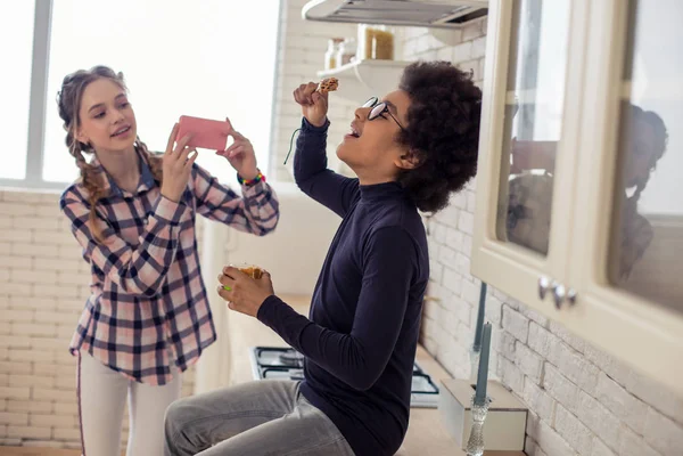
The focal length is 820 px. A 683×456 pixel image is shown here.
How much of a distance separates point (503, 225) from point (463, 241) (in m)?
1.39

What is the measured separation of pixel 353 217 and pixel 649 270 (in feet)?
3.22

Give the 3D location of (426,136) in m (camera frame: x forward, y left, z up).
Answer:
(1.86, -0.19, 0.21)

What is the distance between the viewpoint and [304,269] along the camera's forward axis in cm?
393

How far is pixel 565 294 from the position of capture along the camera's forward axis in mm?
1191

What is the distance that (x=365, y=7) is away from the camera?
2.72 metres

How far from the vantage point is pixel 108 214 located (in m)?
2.59

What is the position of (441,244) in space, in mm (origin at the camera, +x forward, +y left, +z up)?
(3207, -388, -64)

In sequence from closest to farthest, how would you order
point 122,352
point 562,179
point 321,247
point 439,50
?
1. point 562,179
2. point 122,352
3. point 439,50
4. point 321,247

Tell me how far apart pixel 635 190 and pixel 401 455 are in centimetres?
119

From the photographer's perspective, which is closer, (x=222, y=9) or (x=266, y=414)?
(x=266, y=414)

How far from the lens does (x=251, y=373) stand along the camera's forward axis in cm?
282

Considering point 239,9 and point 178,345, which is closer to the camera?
point 178,345

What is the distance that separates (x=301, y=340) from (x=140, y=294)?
3.40ft

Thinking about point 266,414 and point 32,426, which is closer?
point 266,414

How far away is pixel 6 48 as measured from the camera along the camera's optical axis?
14.7 feet

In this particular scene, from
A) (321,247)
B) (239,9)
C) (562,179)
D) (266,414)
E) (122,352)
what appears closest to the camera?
(562,179)

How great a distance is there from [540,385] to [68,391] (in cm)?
311

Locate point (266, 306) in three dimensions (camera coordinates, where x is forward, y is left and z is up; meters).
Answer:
(1.73, 0.16, -0.16)

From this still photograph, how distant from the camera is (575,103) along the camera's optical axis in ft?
3.86

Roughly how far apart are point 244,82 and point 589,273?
3.79 metres

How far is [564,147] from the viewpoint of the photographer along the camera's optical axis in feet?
3.95

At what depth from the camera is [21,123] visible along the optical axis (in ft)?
14.9
